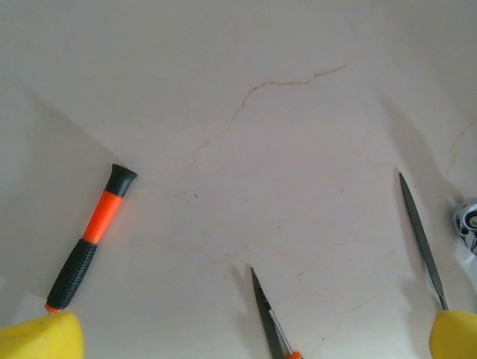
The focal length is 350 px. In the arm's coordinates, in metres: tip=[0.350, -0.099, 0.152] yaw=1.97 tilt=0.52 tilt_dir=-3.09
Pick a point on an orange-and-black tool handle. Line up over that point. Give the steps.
Orange-and-black tool handle: at (77, 265)
Spot straight below the gripper: (215, 264)
Error right in the picture ≈ -0.081 m
Error up in the picture ≈ 0.003 m
Picture right, in the arm's axes = (cos(yaw), sin(yaw)) = (cos(1.97), sin(1.97)) = (-0.389, 0.921)
Picture up, in the arm's axes = (-sin(yaw), cos(yaw)) = (-0.921, -0.389)
Move = error right × picture right + error up × picture up = -0.081 × (-0.389, 0.921) + 0.003 × (-0.921, -0.389) = (0.029, -0.076) m
New position = tip + move = (0.350, -0.099) + (0.029, -0.076) = (0.379, -0.175) m
Distance to move = √(0.029² + (-0.076)²) = 0.081 m
Lined up already (within 0.02 m)? 0.081 ≥ 0.02, so no
